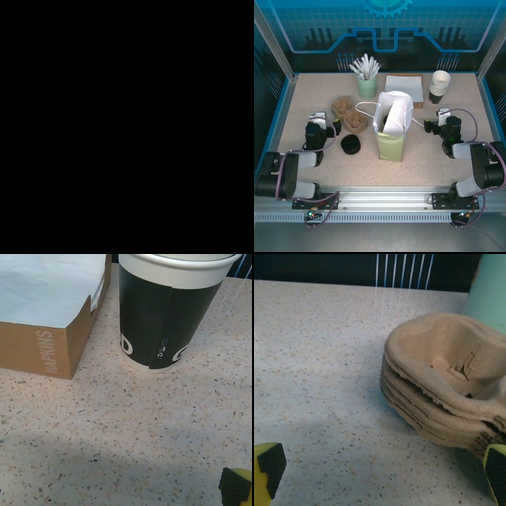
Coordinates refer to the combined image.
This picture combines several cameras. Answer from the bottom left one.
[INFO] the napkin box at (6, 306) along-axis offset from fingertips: 15.6 centimetres.
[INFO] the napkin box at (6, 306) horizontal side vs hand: Left.
